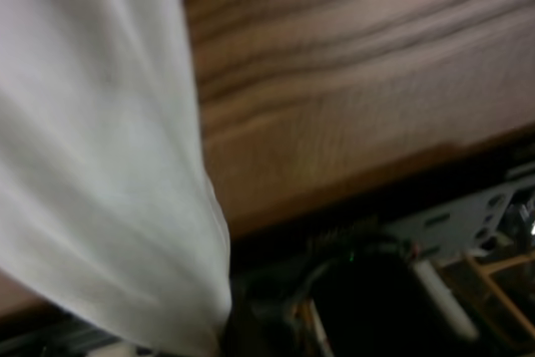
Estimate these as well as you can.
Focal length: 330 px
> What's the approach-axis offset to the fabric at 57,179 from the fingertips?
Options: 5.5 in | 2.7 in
2.7 in
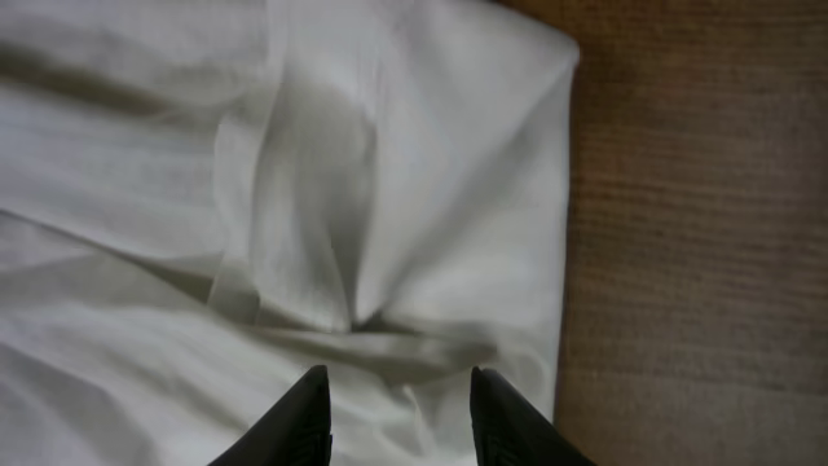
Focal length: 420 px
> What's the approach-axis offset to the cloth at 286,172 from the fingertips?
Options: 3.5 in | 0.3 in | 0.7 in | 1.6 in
1.6 in
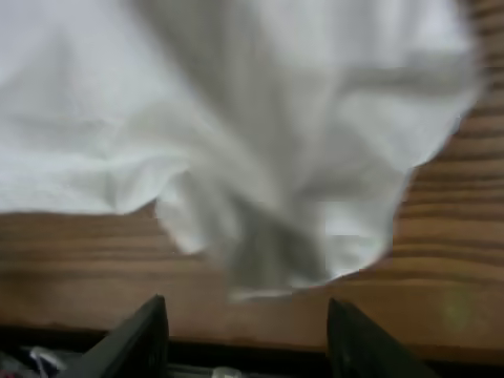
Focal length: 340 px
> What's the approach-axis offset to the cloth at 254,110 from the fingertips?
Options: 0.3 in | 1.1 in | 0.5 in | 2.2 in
2.2 in
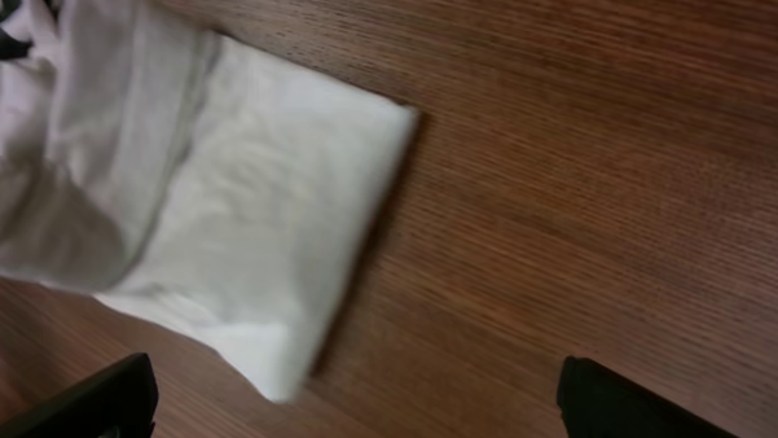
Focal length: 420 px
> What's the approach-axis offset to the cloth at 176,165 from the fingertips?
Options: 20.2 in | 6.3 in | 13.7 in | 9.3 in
6.3 in
